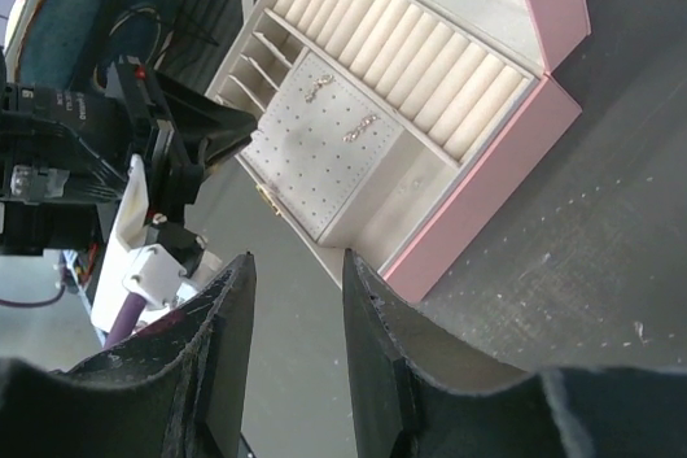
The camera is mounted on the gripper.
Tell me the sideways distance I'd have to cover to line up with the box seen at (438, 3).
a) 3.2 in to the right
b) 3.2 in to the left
a
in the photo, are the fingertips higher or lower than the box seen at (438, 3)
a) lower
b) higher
a
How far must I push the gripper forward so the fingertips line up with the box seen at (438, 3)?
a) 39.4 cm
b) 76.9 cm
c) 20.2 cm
c
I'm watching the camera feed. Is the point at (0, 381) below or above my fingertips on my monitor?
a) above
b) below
b
